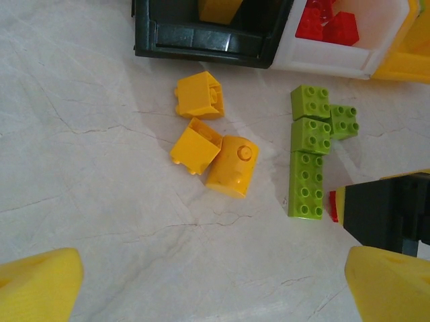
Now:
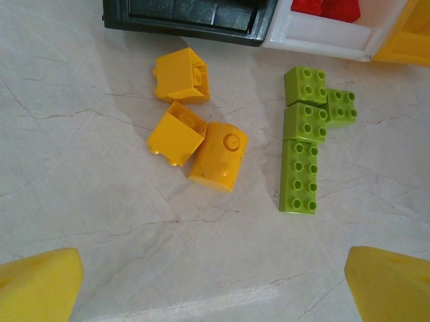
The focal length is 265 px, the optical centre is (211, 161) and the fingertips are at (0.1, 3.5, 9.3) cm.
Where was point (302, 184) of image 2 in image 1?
[309, 191]
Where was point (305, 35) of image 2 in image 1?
[308, 57]
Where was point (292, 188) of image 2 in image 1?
[300, 195]
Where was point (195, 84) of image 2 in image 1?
[212, 102]
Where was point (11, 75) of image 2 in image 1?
[56, 97]
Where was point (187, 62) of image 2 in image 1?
[204, 83]
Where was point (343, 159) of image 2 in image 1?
[347, 169]
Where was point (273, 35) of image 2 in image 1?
[279, 59]
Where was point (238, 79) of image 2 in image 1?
[249, 97]
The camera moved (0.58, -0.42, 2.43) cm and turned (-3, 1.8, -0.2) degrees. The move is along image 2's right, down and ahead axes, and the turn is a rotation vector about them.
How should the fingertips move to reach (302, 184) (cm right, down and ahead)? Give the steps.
In image 1: (309, 191)
Lens distortion: small
Corrected for the turn = (309, 191) rotated by (3, -1.8, 0.2) degrees = (299, 177)
Shift in y = 177 - 184 = -7 px, too small to triangulate
Depth by eye ≈ 22.9 cm
Right of the camera ≈ 8.0 cm
Down from the camera ≈ 1.9 cm
Offset = (right, down, depth) - fingertips = (8.0, 1.9, 22.9) - (0.1, 3.5, 9.3) = (7.9, -1.6, 13.6) cm
If I closed now, would that point be between the fingertips? no
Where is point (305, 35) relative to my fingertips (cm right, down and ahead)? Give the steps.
In image 1: (308, 57)
Lens distortion: small
Corrected for the turn = (308, 57) rotated by (3, -1.8, 0.2) degrees = (301, 42)
Shift in y = 42 - 35 = 7 px, too small to triangulate
Depth by eye ≈ 21.7 cm
Right of the camera ≈ 7.8 cm
Down from the camera ≈ -10.5 cm
Offset = (right, down, depth) - fingertips = (7.8, -10.5, 21.7) - (0.1, 3.5, 9.3) = (7.7, -14.0, 12.4) cm
If I closed now, would that point be between the fingertips? no
